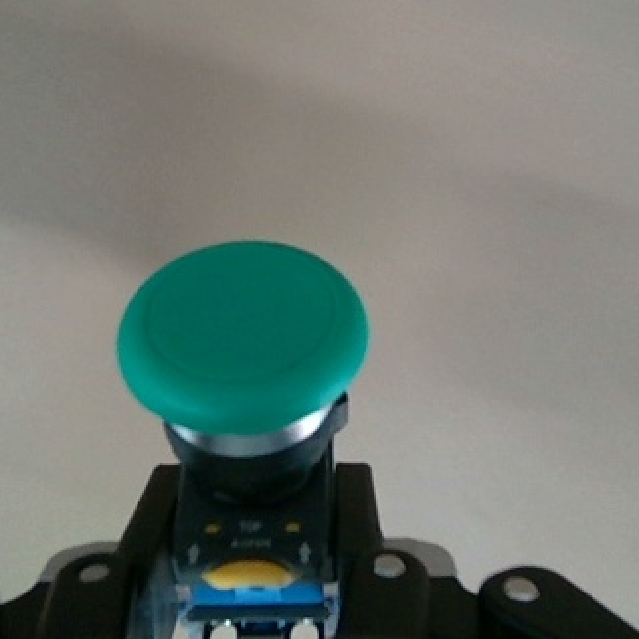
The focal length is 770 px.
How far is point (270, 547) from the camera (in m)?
0.124
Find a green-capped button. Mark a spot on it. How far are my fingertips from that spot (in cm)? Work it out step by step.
Where the fingertips would meet: at (262, 508), depth ≈ 16.4 cm
Green-capped button: at (240, 339), depth ≈ 11.9 cm
Ahead = object depth - fingertip depth = 11.9 - 16.4 = -4.5 cm
Right of the fingertips ≈ -0.1 cm
Down from the fingertips ≈ -4.3 cm
Distance = sqrt(ahead^2 + right^2 + down^2) = sqrt((-4.5)^2 + (-0.1)^2 + (-4.3)^2) = 6.2 cm
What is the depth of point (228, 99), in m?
0.205
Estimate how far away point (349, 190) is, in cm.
21.8
